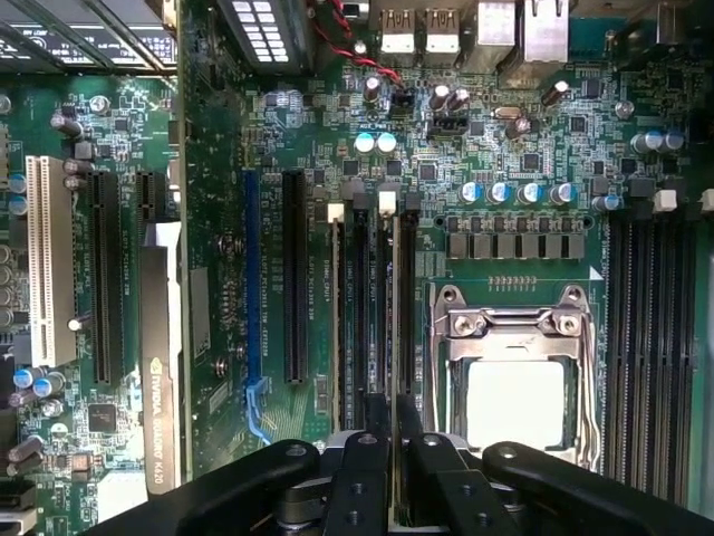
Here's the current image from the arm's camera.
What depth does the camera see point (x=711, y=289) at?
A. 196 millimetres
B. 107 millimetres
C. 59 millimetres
A
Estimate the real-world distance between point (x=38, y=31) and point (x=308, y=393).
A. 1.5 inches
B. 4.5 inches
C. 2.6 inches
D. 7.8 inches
D
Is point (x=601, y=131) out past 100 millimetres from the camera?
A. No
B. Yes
B
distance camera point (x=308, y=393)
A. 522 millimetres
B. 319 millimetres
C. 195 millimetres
C
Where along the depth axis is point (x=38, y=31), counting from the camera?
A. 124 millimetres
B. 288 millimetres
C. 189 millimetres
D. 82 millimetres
C
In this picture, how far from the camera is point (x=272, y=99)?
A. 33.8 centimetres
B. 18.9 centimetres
B
